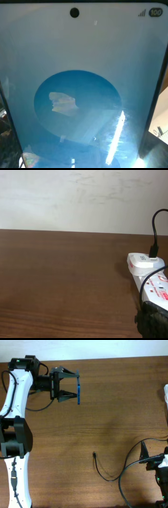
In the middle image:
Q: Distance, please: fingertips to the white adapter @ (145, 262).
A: 29.9 cm
